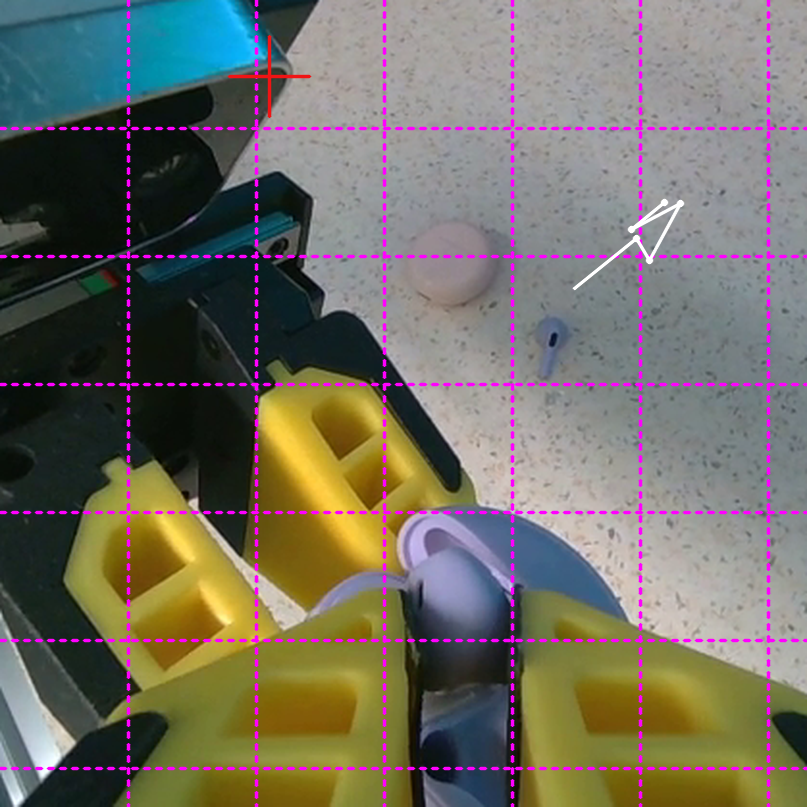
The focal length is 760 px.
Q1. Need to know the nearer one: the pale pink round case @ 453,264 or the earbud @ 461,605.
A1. the earbud

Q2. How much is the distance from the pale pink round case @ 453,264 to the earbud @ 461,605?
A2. 32.8 centimetres

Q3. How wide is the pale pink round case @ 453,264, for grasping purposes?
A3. 5.1 centimetres

